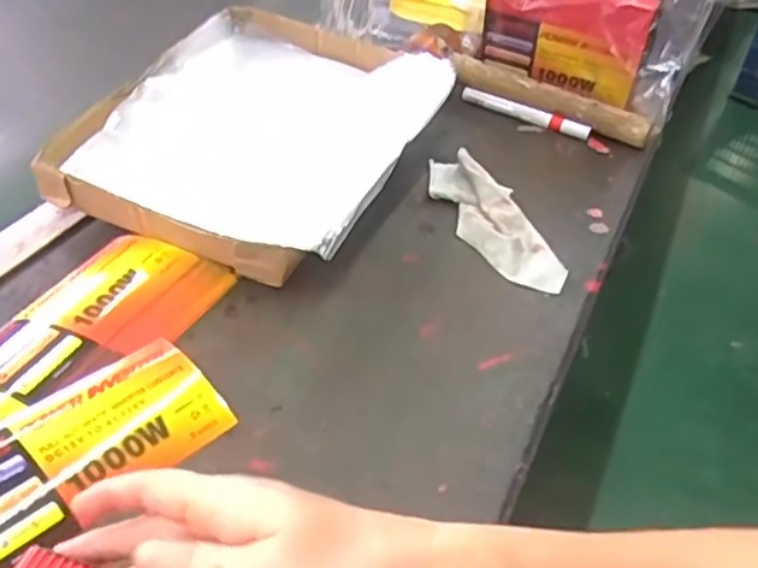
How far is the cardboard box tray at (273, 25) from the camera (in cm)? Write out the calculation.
Edges: (31, 159), (301, 261)
Physical span parallel to the image plane ≈ 25.6 cm
Apparent span = √((301 - 31)² + (261 - 159)²) = 289 px
Focal length ≈ 750 px
Depth = focal length × physical span / apparent span = 750 × 25.6 / 289 = 66.4 cm
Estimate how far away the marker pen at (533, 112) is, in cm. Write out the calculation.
Edges: (462, 93), (590, 134)
Physical span parallel to the image plane ≈ 14.3 cm
Apparent span = √((590 - 462)² + (134 - 93)²) = 134 px
Depth = focal length × physical span / apparent span = 750 × 14.3 / 134 = 80.0 cm
